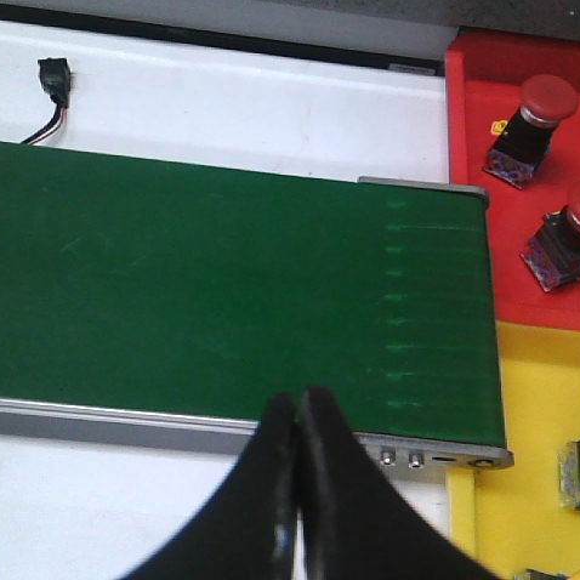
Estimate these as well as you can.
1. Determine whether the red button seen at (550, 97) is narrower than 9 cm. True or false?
True
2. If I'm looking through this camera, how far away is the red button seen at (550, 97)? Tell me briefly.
Estimated at 38.4 cm.
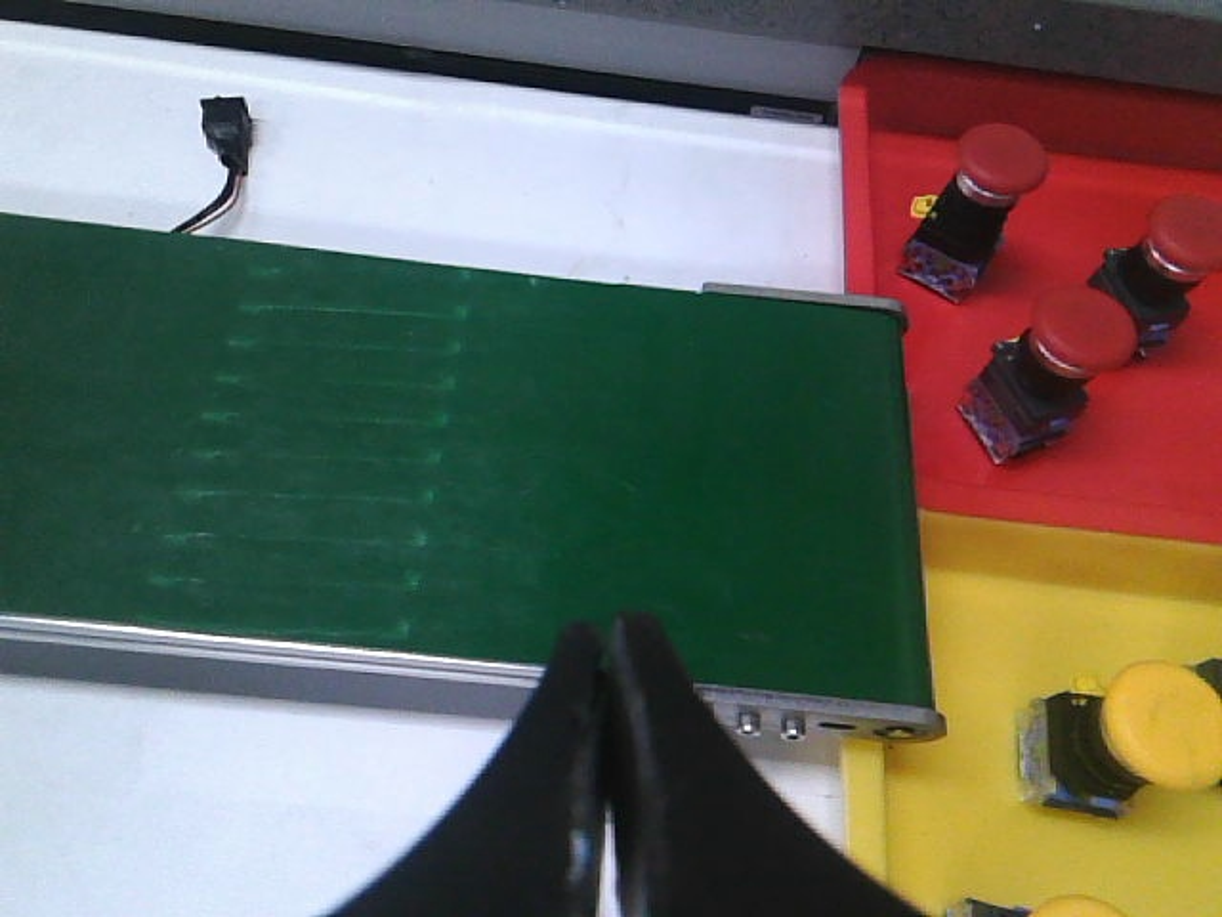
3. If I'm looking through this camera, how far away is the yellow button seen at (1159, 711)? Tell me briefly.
Estimated at 28.3 cm.
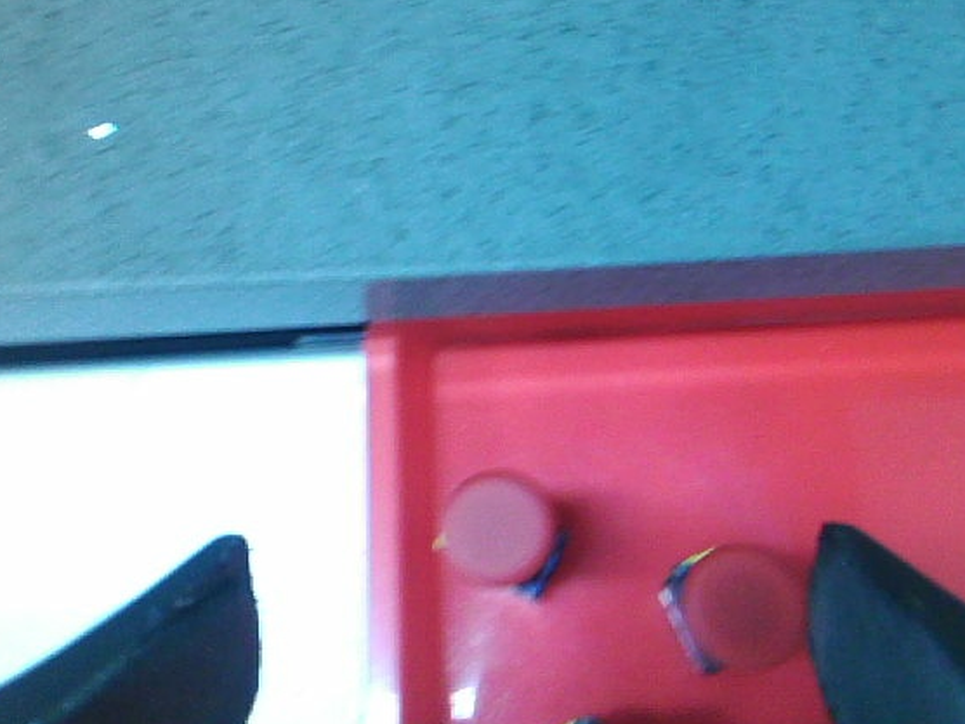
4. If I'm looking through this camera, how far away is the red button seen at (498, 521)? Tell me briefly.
Estimated at 27.4 cm.
